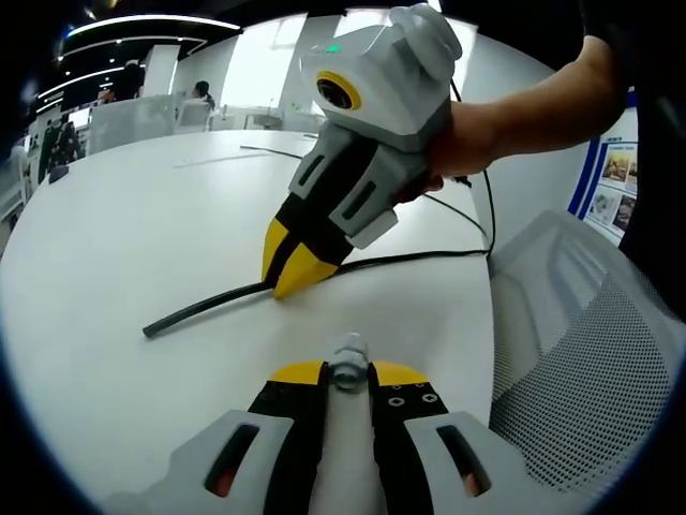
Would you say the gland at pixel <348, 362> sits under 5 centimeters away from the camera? no
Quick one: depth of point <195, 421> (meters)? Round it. around 0.07 meters
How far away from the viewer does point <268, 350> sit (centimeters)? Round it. around 13 centimeters
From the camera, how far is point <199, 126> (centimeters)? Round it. around 210 centimeters
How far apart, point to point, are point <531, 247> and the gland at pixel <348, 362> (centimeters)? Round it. around 36 centimeters
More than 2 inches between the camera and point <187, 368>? yes
